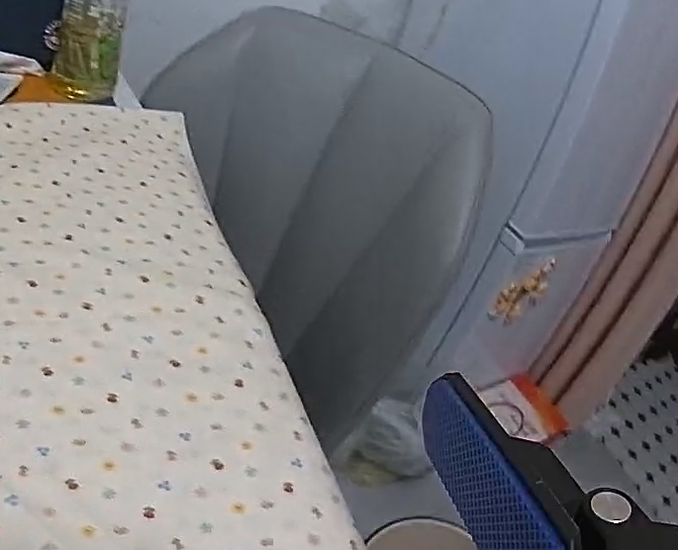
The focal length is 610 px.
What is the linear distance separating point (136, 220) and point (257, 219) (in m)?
0.295

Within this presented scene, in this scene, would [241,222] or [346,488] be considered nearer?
[241,222]

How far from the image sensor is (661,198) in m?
1.330

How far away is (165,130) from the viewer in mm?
686

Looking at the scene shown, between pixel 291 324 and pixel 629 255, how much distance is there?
3.314 ft

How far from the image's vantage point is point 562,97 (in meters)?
1.059

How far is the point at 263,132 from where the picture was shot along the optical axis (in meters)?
0.785

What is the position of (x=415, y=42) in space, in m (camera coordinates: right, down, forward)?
(0.190, -0.510, 1.294)

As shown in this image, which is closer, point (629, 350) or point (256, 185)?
point (256, 185)

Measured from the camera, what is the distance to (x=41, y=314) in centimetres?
39.6

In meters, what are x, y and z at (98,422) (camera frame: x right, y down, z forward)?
(-0.144, 0.095, 0.348)

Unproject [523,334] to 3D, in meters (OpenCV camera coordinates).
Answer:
(0.468, 0.153, 1.480)

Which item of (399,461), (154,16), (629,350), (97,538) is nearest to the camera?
(97,538)

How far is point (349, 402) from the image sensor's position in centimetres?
71.5

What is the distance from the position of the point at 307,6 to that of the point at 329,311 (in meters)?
0.785

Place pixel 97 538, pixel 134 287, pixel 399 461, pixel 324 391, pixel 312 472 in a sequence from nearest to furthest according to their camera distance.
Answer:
pixel 97 538, pixel 312 472, pixel 134 287, pixel 324 391, pixel 399 461

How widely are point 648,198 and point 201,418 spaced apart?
4.378 feet

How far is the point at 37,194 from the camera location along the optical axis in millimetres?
501

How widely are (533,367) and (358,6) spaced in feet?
3.495

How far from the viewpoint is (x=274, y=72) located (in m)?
0.772

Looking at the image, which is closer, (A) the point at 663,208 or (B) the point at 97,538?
(B) the point at 97,538

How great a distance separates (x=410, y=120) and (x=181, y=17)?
64.8cm

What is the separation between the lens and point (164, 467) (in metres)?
0.342
